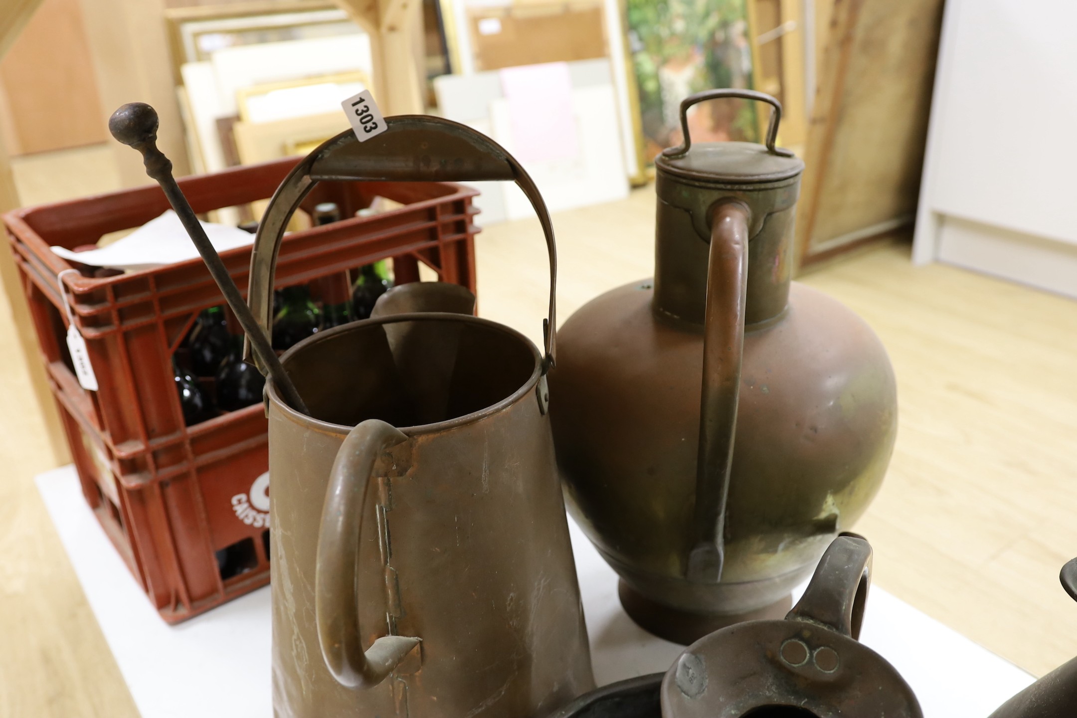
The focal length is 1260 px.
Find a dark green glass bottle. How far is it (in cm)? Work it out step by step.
Position in the image: (333, 282)
Opposite edges: (324, 202), (336, 325)
Apparent span = √((336 - 324)² + (325 - 202)²) = 124 px
Real span ≈ 14.2 cm
Depth = focal length × real span / apparent span = 1260 × 14.2 / 124 = 144.3 cm
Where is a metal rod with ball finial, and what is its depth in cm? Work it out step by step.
Position in the image: (160, 169)
Opposite edges: (124, 106), (307, 415)
Apparent span = √((307 - 124)² + (415 - 106)²) = 359 px
Real span ≈ 24.4 cm
Depth = focal length × real span / apparent span = 1260 × 24.4 / 359 = 85.6 cm
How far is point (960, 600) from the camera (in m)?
1.467
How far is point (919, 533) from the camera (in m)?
1.602
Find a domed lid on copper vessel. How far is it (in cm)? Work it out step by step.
Position in the image: (730, 152)
Opposite edges: (663, 150), (803, 161)
Apparent span = √((803 - 663)² + (161 - 150)²) = 140 px
Real span ≈ 11.2 cm
Depth = focal length × real span / apparent span = 1260 × 11.2 / 140 = 100.8 cm
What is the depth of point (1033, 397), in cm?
196.5
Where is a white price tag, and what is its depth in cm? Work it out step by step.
Position in the image: (81, 360)
Opposite edges: (70, 325), (91, 391)
Apparent span = √((91 - 70)² + (391 - 325)²) = 69 px
Real span ≈ 6.3 cm
Depth = focal length × real span / apparent span = 1260 × 6.3 / 69 = 115.0 cm
